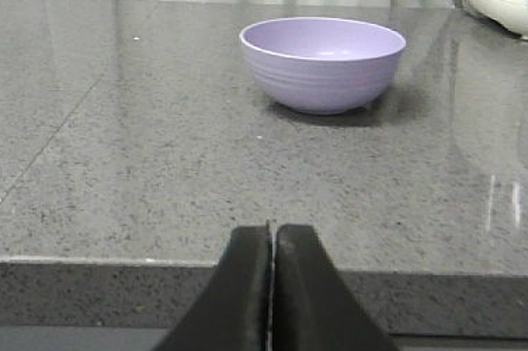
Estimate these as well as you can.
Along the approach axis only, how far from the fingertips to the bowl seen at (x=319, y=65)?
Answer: About 0.380 meters, forward only.
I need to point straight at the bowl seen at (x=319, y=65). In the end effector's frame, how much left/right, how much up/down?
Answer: It's 0.037 meters to the right and 0.086 meters down.
